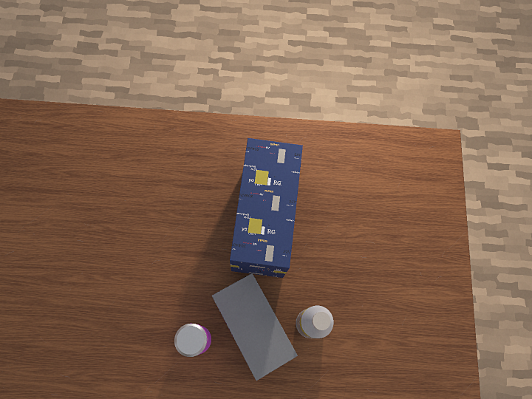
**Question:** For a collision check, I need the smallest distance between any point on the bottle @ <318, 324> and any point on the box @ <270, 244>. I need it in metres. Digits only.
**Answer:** 0.075

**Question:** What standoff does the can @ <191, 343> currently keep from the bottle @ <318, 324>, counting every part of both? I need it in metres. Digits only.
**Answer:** 0.165

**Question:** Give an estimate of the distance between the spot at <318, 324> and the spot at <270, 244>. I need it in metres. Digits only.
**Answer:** 0.157

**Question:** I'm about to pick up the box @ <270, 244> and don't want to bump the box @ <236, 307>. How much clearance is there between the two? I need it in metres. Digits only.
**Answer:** 0.005

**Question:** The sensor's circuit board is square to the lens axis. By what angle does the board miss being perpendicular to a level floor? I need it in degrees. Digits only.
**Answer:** 73

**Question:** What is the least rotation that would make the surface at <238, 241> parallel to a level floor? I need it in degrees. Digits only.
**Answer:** 0

